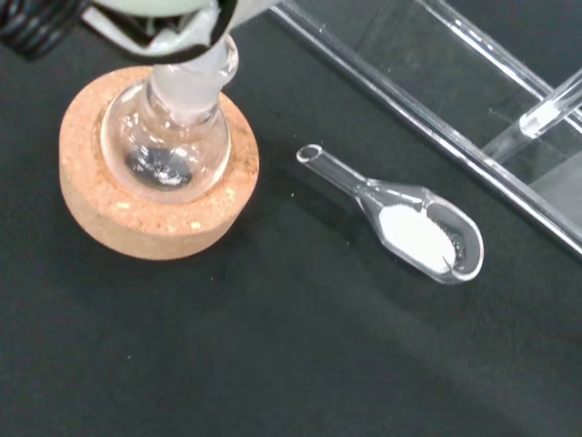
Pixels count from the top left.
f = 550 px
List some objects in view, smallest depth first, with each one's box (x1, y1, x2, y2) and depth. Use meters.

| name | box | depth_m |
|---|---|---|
| white powder | [379, 205, 456, 273] | 0.278 |
| glass weighing funnel | [296, 145, 484, 284] | 0.280 |
| clear glass tube | [483, 69, 582, 163] | 0.318 |
| clear plastic tray | [272, 0, 582, 255] | 0.348 |

